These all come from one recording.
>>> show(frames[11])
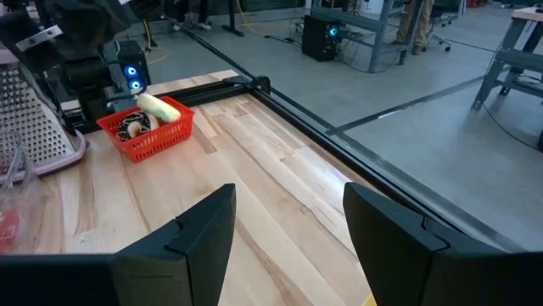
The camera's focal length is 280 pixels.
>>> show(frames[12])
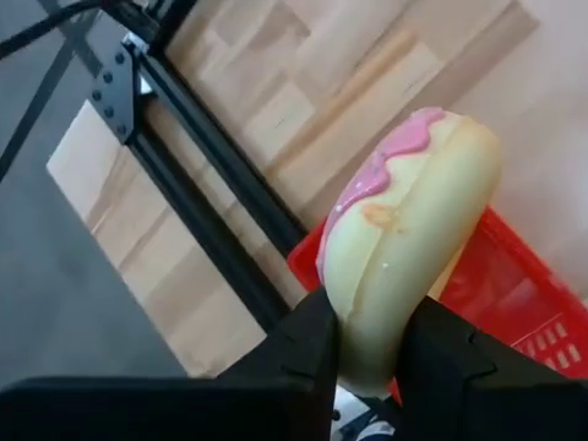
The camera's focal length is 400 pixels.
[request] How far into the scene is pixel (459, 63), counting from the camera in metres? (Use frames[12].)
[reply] 0.245 metres
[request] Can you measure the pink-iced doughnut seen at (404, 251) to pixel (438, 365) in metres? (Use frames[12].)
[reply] 0.022 metres
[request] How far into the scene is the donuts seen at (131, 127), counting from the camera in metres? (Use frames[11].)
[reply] 0.516 metres
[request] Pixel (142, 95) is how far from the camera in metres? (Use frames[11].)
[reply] 0.509 metres
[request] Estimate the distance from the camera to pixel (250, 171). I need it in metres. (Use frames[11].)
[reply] 0.500 metres
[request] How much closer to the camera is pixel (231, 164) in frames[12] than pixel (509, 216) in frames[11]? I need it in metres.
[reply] 1.245 metres
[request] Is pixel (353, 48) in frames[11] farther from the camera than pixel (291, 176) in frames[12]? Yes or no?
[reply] yes
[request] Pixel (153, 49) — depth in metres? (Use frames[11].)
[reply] 3.910 metres
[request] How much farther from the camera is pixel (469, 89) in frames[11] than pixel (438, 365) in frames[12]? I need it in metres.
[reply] 2.881 metres
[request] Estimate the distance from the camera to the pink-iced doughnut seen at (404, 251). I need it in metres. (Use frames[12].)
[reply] 0.077 metres
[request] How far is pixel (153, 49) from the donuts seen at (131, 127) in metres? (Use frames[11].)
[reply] 3.930 metres
